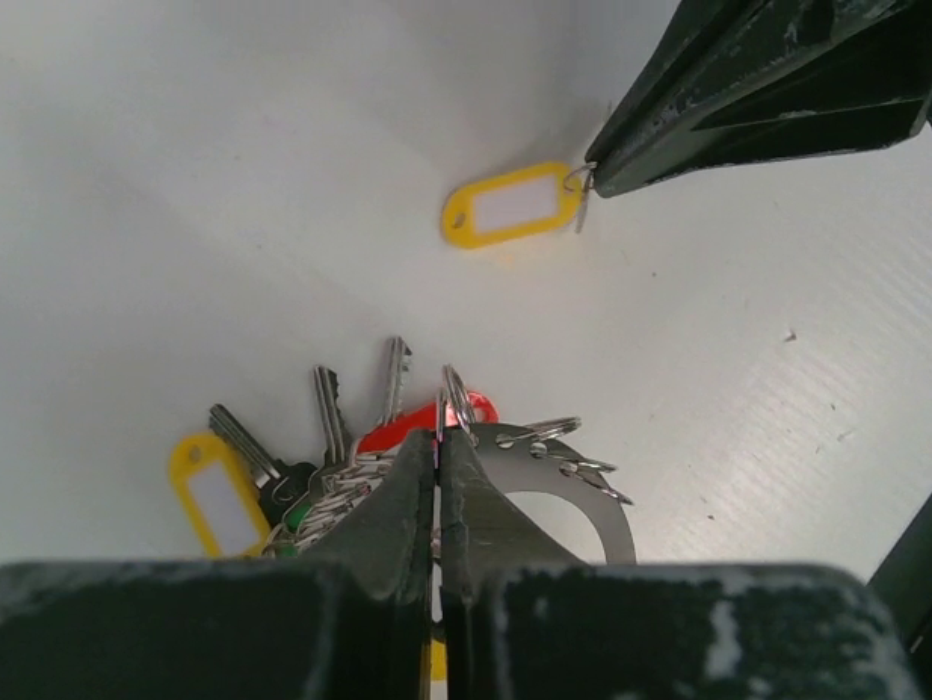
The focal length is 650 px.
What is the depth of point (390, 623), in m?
0.044
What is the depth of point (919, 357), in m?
0.224
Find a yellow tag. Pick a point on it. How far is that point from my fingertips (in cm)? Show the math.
Where the fingertips would meet: pixel (438, 444), depth ≈ 14.9 cm
Yellow tag: pixel (515, 204), depth ≈ 22.6 cm
Forward = object depth - fingertip depth = 22.6 - 14.9 = 7.7 cm
Right of the fingertips ≈ 2.6 cm
Down from the fingertips ≈ -7.4 cm
Distance = √(forward² + right² + down²) = √(7.7² + 2.6² + (-7.4)²) = 11.0 cm
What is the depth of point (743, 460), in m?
0.219
